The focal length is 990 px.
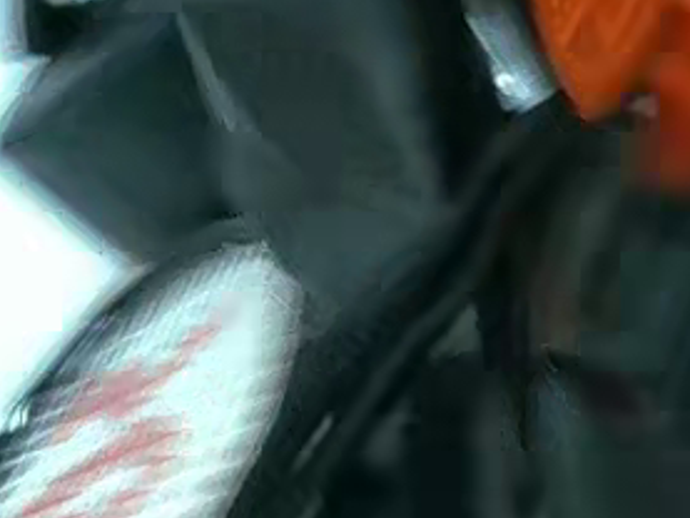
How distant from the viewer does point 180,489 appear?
295 millimetres

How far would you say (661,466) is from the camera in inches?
2.93

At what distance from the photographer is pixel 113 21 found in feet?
1.256

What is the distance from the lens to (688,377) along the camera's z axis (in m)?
0.129

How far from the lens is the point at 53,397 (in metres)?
0.430

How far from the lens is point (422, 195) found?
90 mm

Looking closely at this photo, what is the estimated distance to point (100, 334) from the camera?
43.8 cm
